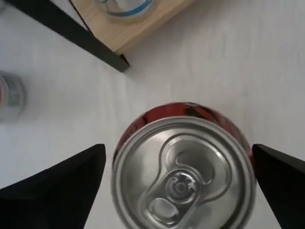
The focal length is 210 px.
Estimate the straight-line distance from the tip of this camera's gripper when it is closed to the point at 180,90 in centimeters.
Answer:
9.9

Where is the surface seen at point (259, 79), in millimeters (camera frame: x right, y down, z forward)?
(98, -32, 186)

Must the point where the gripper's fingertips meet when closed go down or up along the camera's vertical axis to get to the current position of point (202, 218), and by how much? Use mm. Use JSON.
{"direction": "down", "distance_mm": 21}

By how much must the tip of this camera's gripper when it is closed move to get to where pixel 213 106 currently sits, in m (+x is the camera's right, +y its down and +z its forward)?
(0.044, -0.028, 0.083)

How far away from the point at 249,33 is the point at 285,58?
0.039 meters

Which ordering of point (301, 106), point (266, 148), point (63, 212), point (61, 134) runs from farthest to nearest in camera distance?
point (61, 134), point (301, 106), point (266, 148), point (63, 212)

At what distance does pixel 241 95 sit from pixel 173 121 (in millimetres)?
130

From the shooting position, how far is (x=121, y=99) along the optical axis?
206mm

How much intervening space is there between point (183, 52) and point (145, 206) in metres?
0.153

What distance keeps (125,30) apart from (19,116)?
154mm

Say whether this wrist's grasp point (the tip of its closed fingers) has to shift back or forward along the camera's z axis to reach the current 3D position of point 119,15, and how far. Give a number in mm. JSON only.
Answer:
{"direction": "forward", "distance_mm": 38}

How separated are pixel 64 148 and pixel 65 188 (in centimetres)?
15.8

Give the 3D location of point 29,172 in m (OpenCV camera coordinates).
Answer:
(-0.132, 0.062, 0.222)

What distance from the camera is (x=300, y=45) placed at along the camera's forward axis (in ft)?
0.591

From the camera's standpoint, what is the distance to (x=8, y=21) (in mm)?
223

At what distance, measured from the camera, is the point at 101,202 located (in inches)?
8.25

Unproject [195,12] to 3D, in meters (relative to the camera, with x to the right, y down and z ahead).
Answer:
(0.041, -0.097, 0.194)

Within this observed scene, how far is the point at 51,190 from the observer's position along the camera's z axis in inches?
2.49

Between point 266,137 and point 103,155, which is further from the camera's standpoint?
point 266,137

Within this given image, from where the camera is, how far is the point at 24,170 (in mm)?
222

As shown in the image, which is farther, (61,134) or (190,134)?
(61,134)

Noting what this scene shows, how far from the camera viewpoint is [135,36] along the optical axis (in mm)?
156

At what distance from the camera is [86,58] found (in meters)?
0.211

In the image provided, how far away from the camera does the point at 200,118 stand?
0.270 feet

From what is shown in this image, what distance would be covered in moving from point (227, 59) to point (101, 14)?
11.7 centimetres

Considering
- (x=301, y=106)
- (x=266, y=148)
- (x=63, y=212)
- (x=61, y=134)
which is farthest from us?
(x=61, y=134)
